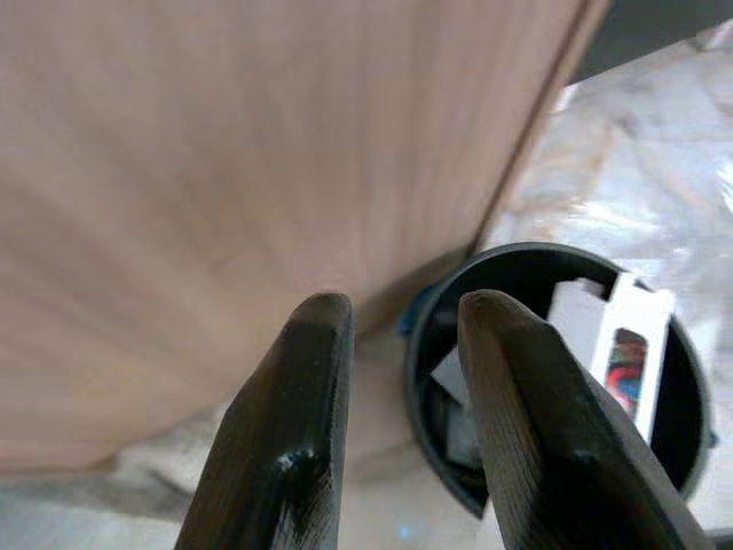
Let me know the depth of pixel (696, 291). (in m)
The depth is 0.806 metres.
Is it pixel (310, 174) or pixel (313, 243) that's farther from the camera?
Looks like pixel (313, 243).
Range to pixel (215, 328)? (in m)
It's about 0.389 metres away.
